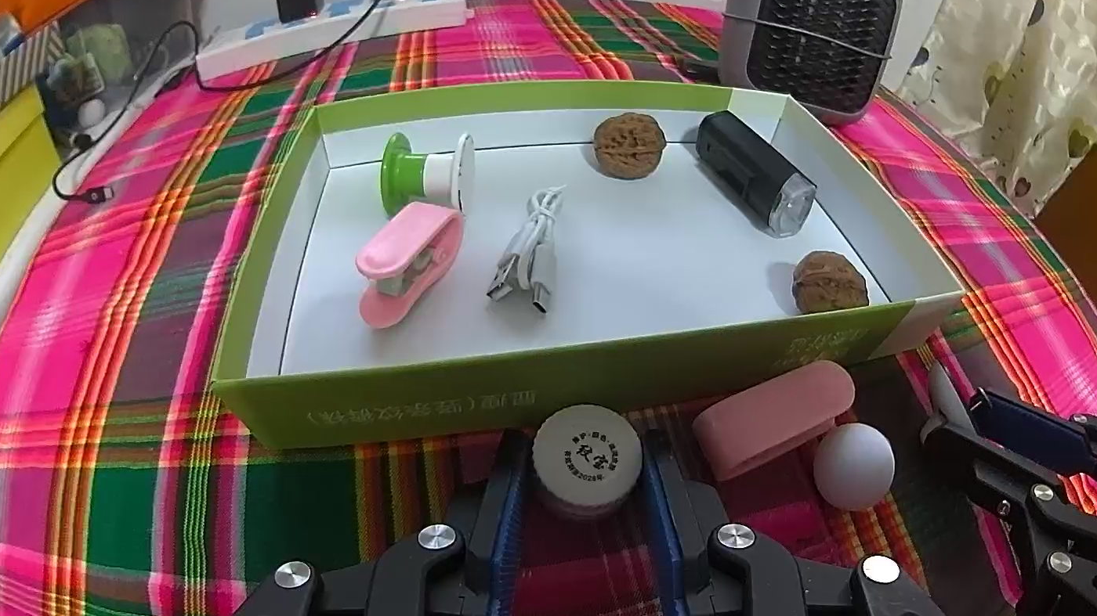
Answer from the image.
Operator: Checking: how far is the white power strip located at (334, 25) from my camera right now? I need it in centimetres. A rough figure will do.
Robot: 31 cm
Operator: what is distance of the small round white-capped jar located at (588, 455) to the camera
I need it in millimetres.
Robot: 112 mm
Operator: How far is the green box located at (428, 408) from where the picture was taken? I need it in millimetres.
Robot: 111 mm
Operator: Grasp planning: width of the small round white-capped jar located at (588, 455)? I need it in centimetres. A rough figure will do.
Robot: 3 cm
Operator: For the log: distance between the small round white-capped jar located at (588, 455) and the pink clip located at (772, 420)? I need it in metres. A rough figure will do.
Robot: 0.05 m
